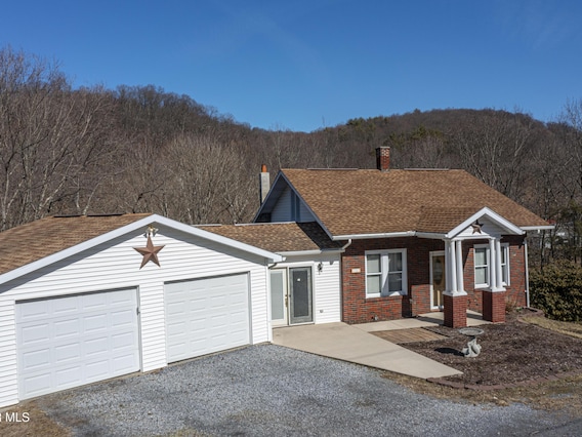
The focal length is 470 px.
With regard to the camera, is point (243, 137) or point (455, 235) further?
point (243, 137)

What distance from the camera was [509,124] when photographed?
42671mm

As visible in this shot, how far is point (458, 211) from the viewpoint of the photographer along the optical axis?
1614 centimetres

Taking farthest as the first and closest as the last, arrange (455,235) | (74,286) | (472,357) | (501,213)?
1. (501,213)
2. (455,235)
3. (472,357)
4. (74,286)

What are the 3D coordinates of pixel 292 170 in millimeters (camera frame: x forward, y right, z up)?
(19641, 65, 1988)

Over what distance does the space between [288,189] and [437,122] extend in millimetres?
49901

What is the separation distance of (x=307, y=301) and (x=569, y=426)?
885 cm

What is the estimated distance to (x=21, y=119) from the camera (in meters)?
22.6

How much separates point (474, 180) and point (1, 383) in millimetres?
20094

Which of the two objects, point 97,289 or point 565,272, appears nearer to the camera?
point 97,289

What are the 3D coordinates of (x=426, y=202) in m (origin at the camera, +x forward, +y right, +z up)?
(18.97, 5.48, 0.64)

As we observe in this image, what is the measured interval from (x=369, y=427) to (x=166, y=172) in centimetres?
2731

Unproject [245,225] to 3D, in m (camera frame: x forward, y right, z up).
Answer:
(17.42, -1.68, -0.25)

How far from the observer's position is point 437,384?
10.3 m

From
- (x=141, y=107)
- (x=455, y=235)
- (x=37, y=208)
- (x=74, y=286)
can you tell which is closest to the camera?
(x=74, y=286)

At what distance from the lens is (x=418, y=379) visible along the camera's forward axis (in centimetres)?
1065

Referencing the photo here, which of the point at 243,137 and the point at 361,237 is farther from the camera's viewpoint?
the point at 243,137

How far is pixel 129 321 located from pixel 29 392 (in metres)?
2.39

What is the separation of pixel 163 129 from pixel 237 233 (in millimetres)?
25276

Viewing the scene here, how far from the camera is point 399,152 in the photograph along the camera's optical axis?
51.6 metres

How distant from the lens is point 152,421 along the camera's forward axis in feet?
27.9

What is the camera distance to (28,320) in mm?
9649

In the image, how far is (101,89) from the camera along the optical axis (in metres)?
28.1
